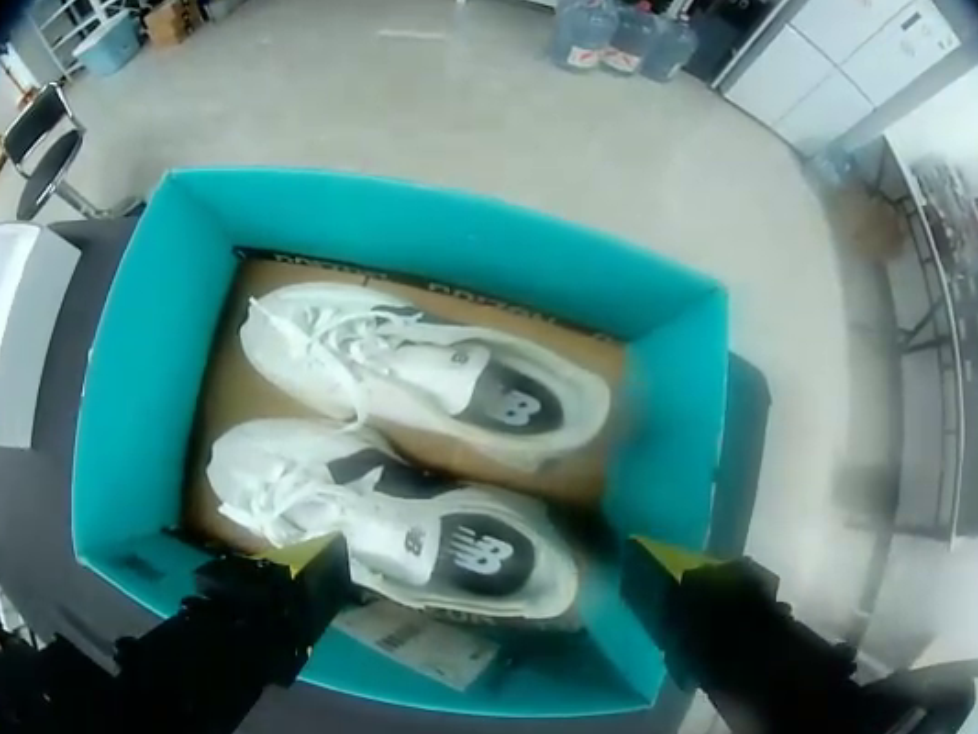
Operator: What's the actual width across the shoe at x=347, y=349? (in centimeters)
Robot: Best guess: 7.2 cm.
